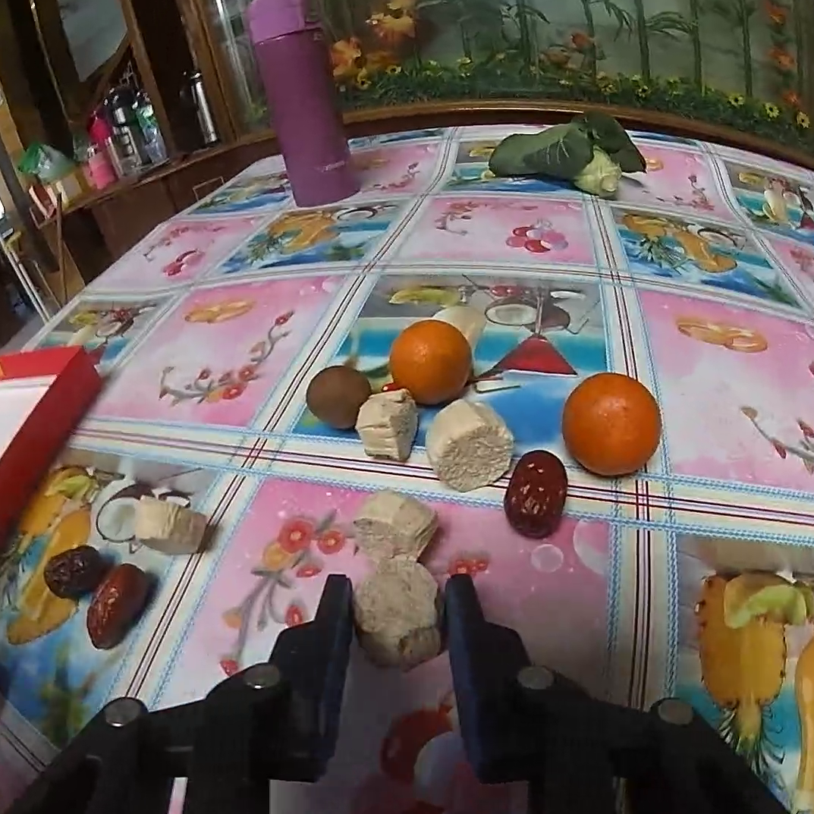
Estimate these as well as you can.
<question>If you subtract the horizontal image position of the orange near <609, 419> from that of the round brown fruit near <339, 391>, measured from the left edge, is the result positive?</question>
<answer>no</answer>
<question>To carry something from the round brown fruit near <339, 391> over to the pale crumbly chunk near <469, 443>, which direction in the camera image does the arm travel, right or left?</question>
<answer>right</answer>
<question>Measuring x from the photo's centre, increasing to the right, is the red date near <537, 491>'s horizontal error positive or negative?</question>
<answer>positive</answer>
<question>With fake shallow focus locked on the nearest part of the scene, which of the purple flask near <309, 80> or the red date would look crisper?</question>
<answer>the red date</answer>
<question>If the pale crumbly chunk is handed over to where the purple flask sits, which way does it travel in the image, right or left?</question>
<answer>left</answer>
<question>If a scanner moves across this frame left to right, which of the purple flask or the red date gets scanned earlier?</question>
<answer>the purple flask</answer>
